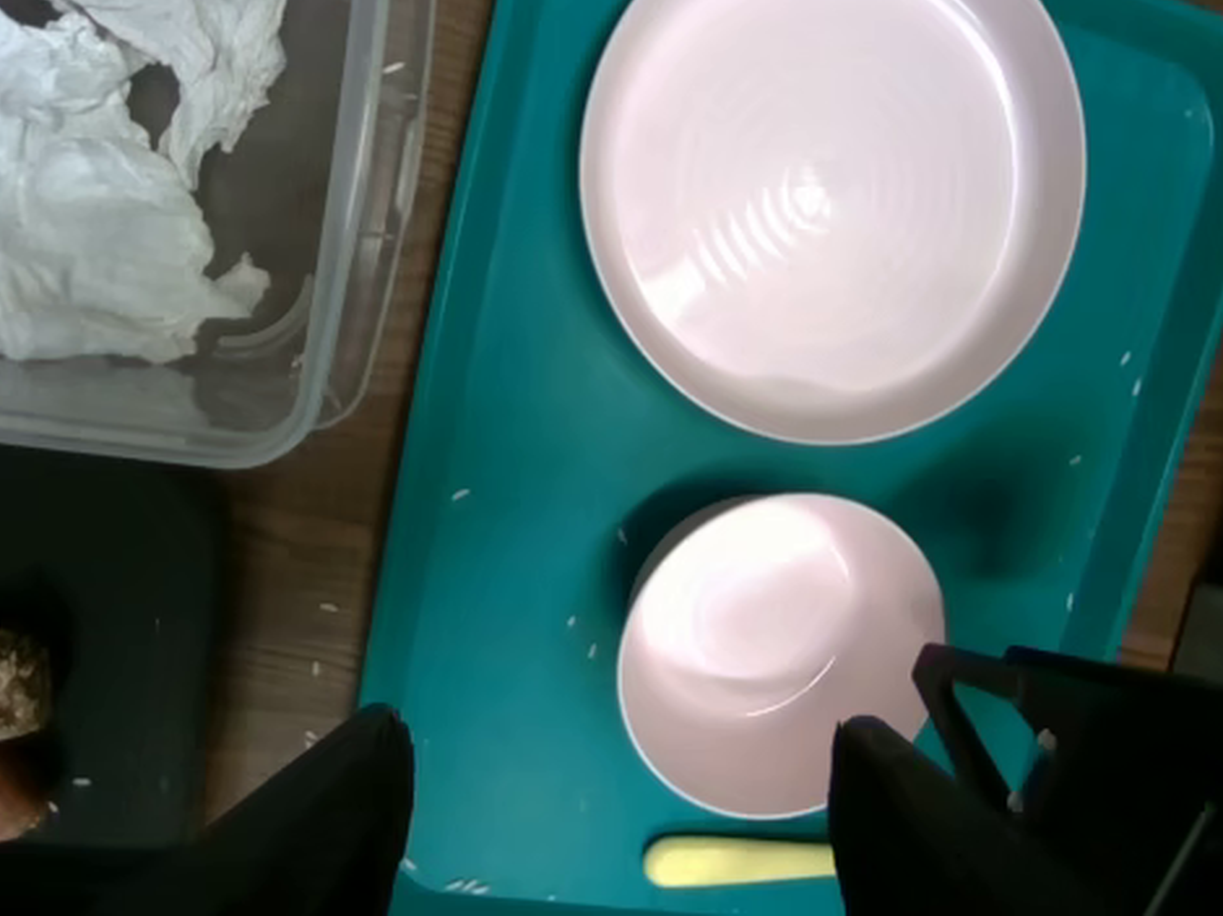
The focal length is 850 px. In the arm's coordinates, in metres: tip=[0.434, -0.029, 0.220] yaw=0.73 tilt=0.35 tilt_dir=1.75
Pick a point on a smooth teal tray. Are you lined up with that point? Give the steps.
Smooth teal tray: pixel (565, 459)
Spot straight below the gripper: (508, 447)
Offset right in the picture ≈ 0.021 m
Offset up in the picture ≈ -0.004 m
Picture right, in the arm's axes = (cos(yaw), sin(yaw)) = (cos(0.73), sin(0.73)) = (0.745, 0.667)
Picture up, in the arm's axes = (-sin(yaw), cos(yaw)) = (-0.667, 0.745)
Move = offset right × picture right + offset up × picture up = 0.021 × (0.745, 0.667) + (-0.004) × (-0.667, 0.745) = (0.018, 0.011) m
Goal = tip + move = (0.434, -0.029) + (0.018, 0.011) = (0.452, -0.018) m
Distance to move = √(0.018² + 0.011²) = 0.021 m
Lined up (within 0.02 m)? 0.021 ≥ 0.02, so no
